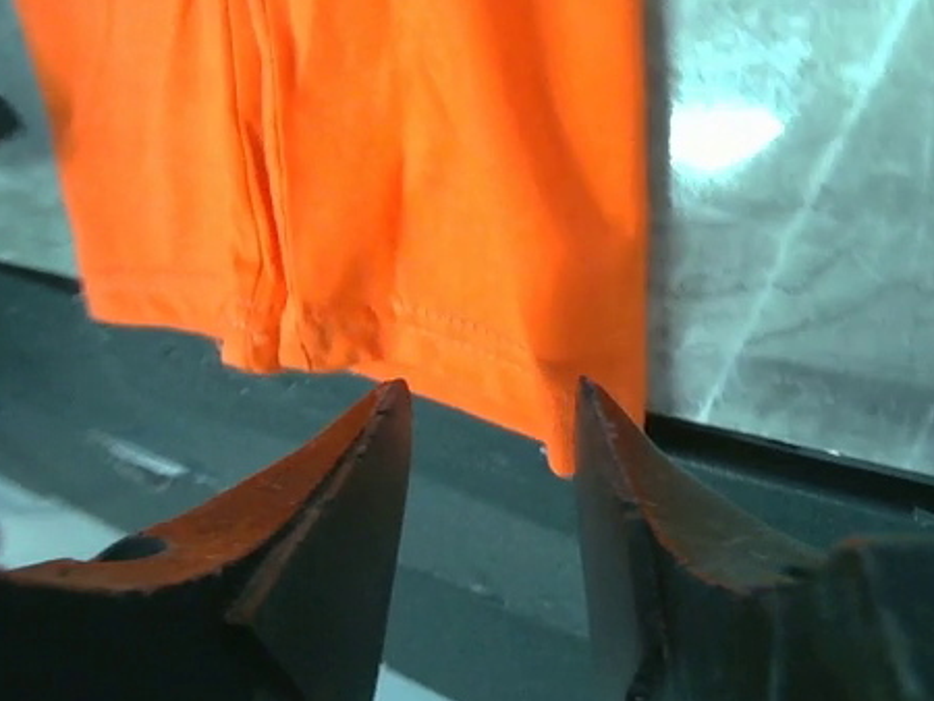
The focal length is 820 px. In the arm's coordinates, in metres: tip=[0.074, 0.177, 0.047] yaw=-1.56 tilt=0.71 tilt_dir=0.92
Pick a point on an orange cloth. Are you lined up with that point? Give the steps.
Orange cloth: pixel (333, 38)
Where the gripper would land if lowered straight down: (541, 364)
Gap right in the image ≈ -0.065 m
Gap up in the image ≈ 0.055 m
Image right, in the arm's axes = (cos(yaw), sin(yaw)) = (cos(-1.56), sin(-1.56)) = (0.011, -1.000)
Image up, in the arm's axes = (-sin(yaw), cos(yaw)) = (1.000, 0.011)
Move = gap right * image right + gap up * image up = -0.065 * (0.011, -1.000) + 0.055 * (1.000, 0.011) = (0.054, 0.066) m
New position = tip + move = (0.074, 0.177) + (0.054, 0.066) = (0.128, 0.243) m
Length of the move = sqrt(0.054^2 + 0.066^2) = 0.085 m
Lined up (within 0.02 m)? 0.085 >= 0.02, so no
